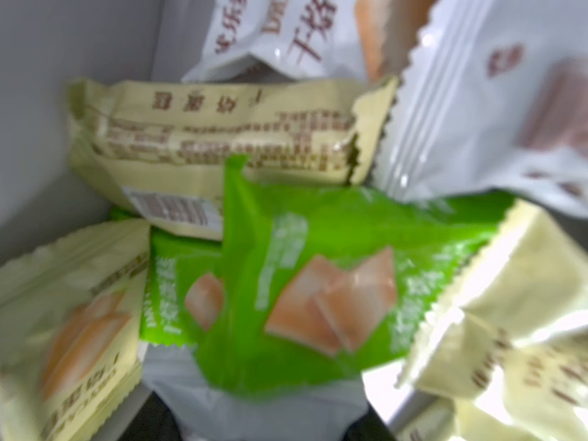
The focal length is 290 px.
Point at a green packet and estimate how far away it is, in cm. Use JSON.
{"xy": [339, 262], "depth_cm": 5.9}
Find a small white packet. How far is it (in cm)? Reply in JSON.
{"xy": [540, 107], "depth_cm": 4.4}
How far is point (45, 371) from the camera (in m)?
0.071
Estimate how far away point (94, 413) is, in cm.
10.5
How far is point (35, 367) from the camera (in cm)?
6.7
